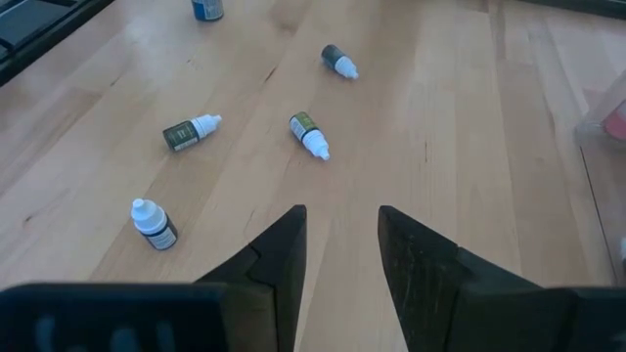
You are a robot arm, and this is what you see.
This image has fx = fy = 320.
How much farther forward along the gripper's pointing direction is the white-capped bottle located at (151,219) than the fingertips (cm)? Around 6.9 centimeters
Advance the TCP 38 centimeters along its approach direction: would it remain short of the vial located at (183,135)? No
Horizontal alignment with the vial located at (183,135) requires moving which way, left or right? Left
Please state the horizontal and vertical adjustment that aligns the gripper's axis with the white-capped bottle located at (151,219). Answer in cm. 10.6 centimeters to the left, then 3.4 centimeters down
